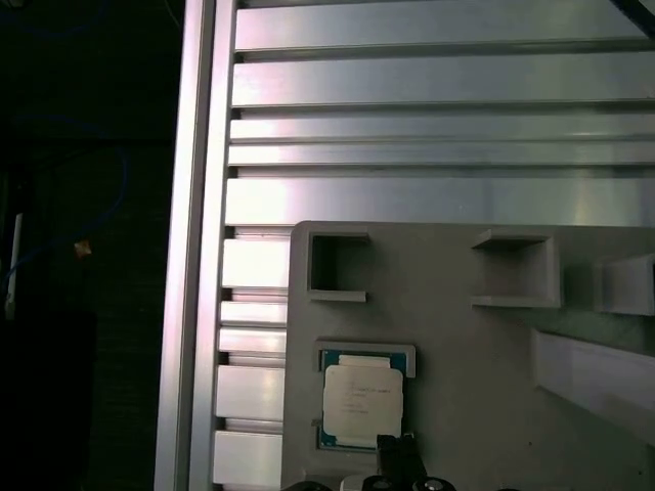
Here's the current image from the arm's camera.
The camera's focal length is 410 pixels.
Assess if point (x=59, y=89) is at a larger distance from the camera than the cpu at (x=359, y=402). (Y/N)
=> Y
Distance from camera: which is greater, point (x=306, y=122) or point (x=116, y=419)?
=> Point (x=116, y=419)
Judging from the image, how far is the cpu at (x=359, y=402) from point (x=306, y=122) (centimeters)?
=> 17.4 centimetres
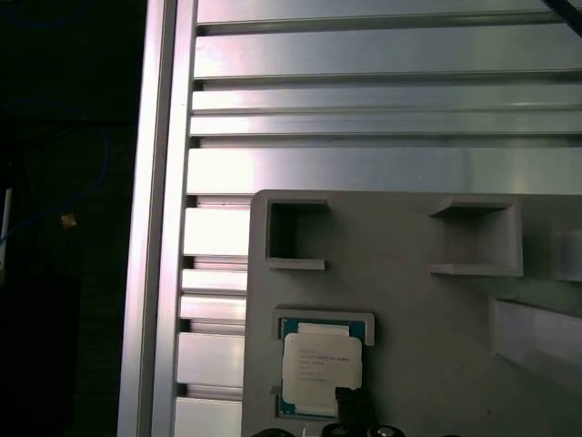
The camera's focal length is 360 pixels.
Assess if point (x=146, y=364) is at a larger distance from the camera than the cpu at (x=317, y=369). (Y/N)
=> Y
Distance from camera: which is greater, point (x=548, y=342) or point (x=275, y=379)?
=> Point (x=275, y=379)
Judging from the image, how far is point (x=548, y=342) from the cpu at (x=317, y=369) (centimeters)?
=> 10.9 centimetres
